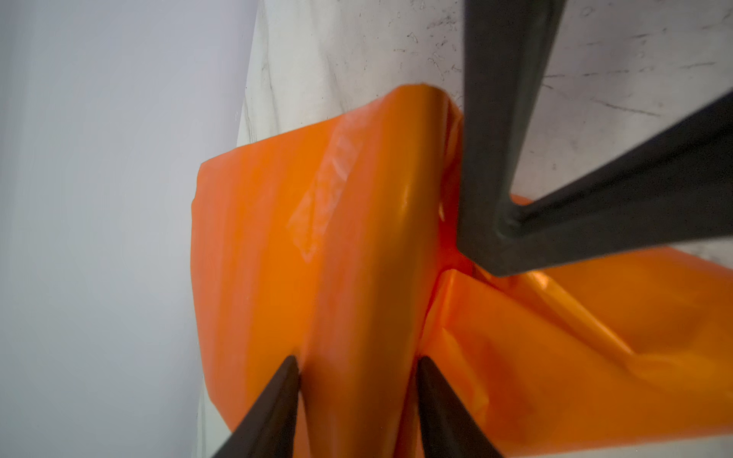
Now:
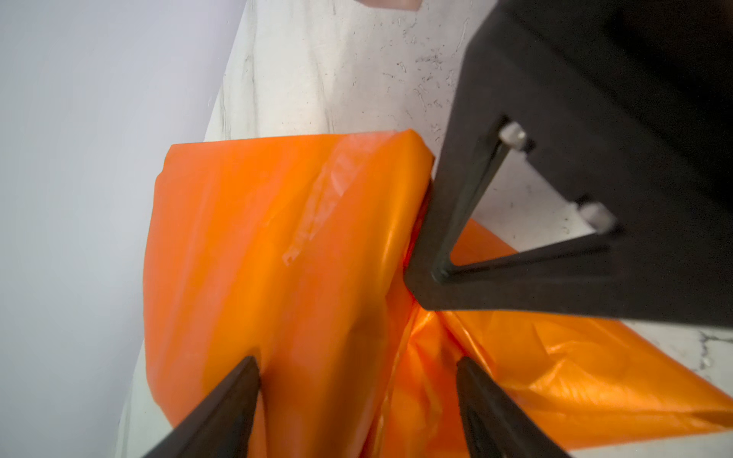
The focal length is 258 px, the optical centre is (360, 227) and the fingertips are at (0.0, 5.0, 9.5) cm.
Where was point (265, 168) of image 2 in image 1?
[276, 166]
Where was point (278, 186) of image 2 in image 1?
[289, 182]
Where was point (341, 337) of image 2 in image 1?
[360, 331]
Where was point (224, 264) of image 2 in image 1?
[249, 267]
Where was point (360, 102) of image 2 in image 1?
[374, 86]
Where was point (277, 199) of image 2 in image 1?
[289, 195]
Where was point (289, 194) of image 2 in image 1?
[300, 187]
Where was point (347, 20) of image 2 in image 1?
[352, 3]
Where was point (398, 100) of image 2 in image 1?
[412, 74]
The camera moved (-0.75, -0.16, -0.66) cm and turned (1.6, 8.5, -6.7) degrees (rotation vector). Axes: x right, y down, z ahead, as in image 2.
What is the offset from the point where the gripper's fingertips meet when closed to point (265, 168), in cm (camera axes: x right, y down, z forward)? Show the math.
Same point in image 1: (276, 166)
Lens distortion: small
Without the rotation = (276, 166) rotated by (-1.6, -8.5, 6.7) degrees = (240, 158)
Disparity in x = 240 − 265 = -25 px
Pixels from centre = 240 − 360 = -120 px
Depth = (focal length × move right − pixels from centre × move ahead) ÷ disparity = (258 × (-0.75) − (-120) × (-0.66)) ÷ (-25) = (-193.5 − 79.2) ÷ (-25) = -272.7 ÷ (-25) = 10.9 cm
Right of the camera ≈ -4.0 cm
Down from the camera ≈ -2.3 cm
Offset = (right, down, depth) − fingertips = (-4.0, -2.3, 10.9) − (0.0, 5.0, 9.5) = (-4.0, -7.3, 1.4) cm
Between the fingers? no
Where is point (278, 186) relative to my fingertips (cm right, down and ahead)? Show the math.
Same point in image 1: (289, 182)
Lens distortion: small
Without the rotation = (289, 182) rotated by (-1.6, -8.5, 6.7) degrees = (252, 177)
Disparity in x = 252 − 278 = -26 px
Pixels from centre = 252 − 360 = -108 px
Depth = (focal length × move right − pixels from centre × move ahead) ÷ disparity = (258 × (-0.75) − (-108) × (-0.66)) ÷ (-26) = (-193.5 − 71.28) ÷ (-26) = -264.78 ÷ (-26) = 10.2 cm
Right of the camera = (x − centre x) × depth ÷ focal length = (278 − 360) × 10.2 ÷ 258 = -3.2 cm
Down from the camera = (y − centre y) × depth ÷ focal length = (186 − 227) × 10.2 ÷ 258 = -1.6 cm
Offset = (right, down, depth) − fingertips = (-3.2, -1.6, 10.2) − (0.0, 5.0, 9.5) = (-3.2, -6.6, 0.7) cm
Between the fingers? no
